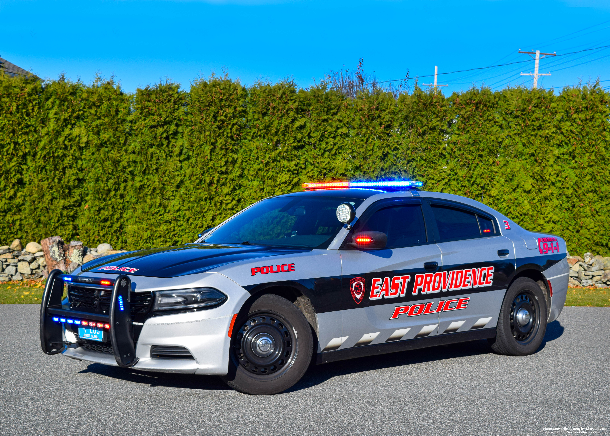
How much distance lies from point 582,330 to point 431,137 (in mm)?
5443

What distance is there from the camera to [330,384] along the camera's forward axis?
539 cm

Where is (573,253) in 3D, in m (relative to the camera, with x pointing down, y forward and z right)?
(0.73, 12.91, 5.50)

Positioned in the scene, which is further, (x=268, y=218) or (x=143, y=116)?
(x=143, y=116)

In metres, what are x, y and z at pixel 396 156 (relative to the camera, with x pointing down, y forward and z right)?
(-1.22, 12.55, 1.83)

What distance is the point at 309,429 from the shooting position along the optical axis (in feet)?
13.7

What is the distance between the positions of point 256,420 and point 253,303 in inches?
35.5

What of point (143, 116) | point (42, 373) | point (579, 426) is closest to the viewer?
point (579, 426)

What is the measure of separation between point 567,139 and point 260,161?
6.20 metres

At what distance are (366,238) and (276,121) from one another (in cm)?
715

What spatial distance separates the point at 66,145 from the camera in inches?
464

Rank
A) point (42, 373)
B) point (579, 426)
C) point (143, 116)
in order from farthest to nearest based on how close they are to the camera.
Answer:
point (143, 116) > point (42, 373) > point (579, 426)

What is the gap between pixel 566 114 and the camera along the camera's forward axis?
12758mm

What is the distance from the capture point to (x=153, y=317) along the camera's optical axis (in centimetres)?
466

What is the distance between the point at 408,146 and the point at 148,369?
29.1 ft

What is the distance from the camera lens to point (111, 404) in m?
4.67

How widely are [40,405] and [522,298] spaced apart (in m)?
4.78

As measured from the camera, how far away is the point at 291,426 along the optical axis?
424 cm

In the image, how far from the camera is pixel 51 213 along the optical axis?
11.8 metres

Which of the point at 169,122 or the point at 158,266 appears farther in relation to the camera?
the point at 169,122

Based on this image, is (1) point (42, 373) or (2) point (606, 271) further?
(2) point (606, 271)

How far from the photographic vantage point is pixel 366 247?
210 inches

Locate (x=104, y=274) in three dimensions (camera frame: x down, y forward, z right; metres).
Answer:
(0.45, 4.98, -1.58)
